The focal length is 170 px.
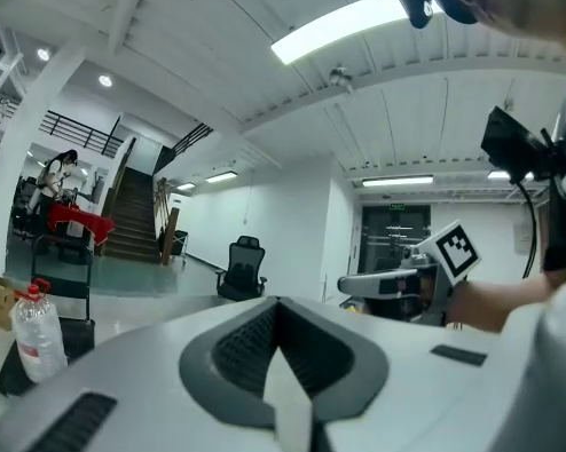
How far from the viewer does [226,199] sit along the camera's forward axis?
4432 millimetres

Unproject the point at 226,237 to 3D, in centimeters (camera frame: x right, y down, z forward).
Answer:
(-139.0, 29.2, 412.4)

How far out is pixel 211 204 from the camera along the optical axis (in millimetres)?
4819

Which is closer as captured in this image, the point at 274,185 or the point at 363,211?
the point at 274,185

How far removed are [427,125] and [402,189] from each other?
227.6 centimetres

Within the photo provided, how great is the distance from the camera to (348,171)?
3.34 meters

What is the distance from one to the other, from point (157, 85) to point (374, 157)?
3418 mm

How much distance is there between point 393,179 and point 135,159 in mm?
9617

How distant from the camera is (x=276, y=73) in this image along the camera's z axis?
4.787 feet

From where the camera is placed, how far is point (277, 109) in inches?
76.55

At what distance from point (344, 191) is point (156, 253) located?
4343 mm

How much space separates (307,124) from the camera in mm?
2215

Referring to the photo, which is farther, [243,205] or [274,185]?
[243,205]

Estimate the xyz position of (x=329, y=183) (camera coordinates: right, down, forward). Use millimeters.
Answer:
(779, -704, 2782)

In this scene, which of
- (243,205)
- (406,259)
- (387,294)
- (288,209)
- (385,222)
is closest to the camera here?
(387,294)

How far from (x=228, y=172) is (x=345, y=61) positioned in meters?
3.03

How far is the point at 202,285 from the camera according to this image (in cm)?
261.7

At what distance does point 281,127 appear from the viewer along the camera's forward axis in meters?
2.37

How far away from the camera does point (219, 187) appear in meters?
4.74

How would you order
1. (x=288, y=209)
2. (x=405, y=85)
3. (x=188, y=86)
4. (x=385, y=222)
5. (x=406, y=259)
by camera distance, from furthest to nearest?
1. (x=385, y=222)
2. (x=288, y=209)
3. (x=188, y=86)
4. (x=405, y=85)
5. (x=406, y=259)

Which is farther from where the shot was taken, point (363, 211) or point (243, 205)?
point (363, 211)

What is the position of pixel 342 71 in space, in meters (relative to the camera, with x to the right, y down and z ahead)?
(0.496, -1.260, 1.071)

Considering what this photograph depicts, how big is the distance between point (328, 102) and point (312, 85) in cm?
28.4
